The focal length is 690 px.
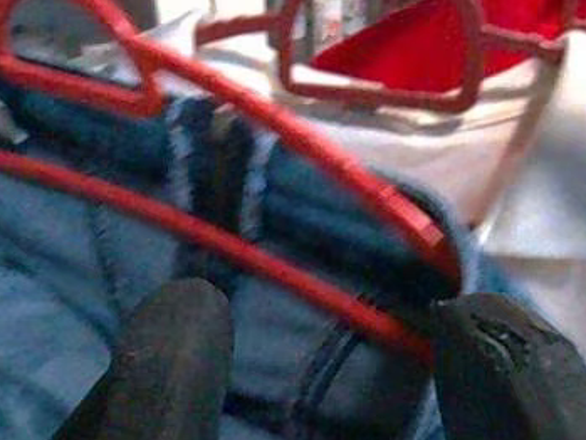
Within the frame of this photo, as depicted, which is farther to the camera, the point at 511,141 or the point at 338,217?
the point at 511,141

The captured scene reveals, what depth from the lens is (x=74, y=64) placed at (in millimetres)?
208

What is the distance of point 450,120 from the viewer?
262mm

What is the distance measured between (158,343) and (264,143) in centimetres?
11.1

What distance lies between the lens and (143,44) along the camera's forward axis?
0.180m

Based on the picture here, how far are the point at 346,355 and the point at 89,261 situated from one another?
0.301ft

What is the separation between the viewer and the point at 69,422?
2.71 inches

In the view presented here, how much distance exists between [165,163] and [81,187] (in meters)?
0.032

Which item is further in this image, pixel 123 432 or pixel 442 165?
pixel 442 165

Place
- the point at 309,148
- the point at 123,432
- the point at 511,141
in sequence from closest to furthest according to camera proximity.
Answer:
1. the point at 123,432
2. the point at 309,148
3. the point at 511,141

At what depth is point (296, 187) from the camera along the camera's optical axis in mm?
181

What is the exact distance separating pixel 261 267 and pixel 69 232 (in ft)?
0.231

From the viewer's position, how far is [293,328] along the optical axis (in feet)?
0.598

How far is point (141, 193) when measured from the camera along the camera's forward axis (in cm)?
20.9

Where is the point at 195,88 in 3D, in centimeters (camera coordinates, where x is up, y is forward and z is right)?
(3.7, 19.3, -2.7)

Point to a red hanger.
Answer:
(135, 99)

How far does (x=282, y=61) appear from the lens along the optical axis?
0.908ft

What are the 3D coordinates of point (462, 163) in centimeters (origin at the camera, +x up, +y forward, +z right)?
(2.0, 25.4, 6.2)
